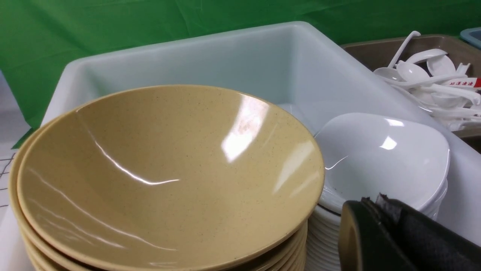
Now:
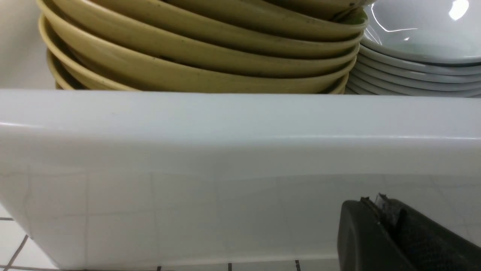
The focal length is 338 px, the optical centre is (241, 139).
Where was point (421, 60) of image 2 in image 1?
hidden
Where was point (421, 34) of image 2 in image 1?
[363, 158]
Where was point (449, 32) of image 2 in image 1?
[387, 157]
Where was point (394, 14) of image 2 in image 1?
[337, 143]
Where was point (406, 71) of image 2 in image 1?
hidden
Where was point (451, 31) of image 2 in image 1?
[387, 157]
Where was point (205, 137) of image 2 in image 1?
out of view
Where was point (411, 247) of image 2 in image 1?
on the gripper
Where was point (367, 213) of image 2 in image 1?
on the gripper
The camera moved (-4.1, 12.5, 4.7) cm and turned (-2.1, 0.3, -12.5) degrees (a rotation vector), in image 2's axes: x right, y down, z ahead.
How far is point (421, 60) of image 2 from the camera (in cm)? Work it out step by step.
Match in image 1: hidden, so can't triangulate
Estimated depth ≈ 22.5 cm
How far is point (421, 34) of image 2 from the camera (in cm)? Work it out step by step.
Match in image 1: (363, 158)
Lens distortion: small
Corrected for the turn = (363, 158) rotated by (2.1, -0.3, 12.5) degrees = (355, 171)
Disparity in y = 171 - 34 = 137 px
Pixels from centre = 171 - 139 = 32 px
Depth = (focal length * move down - pixels from centre * move ahead) / disparity = (338 * 12.5 - 32 * 4.7) / 137 = (4225 - 150.4) / 137 = 4074.6 / 137 = 29.7 cm
